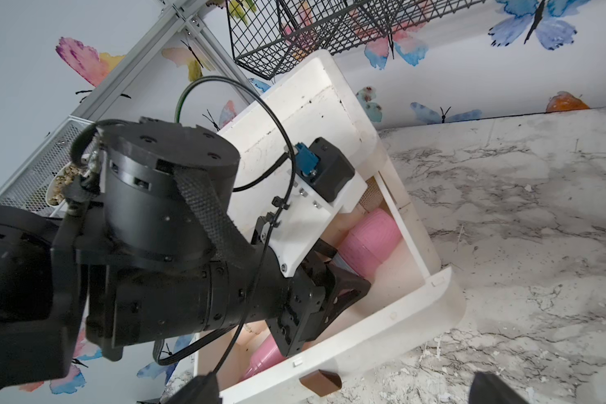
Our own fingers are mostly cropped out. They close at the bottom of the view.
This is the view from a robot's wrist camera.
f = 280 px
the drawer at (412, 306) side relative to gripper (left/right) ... right
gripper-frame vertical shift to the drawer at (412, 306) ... down 0.05 m
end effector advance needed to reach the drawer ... 0.10 m
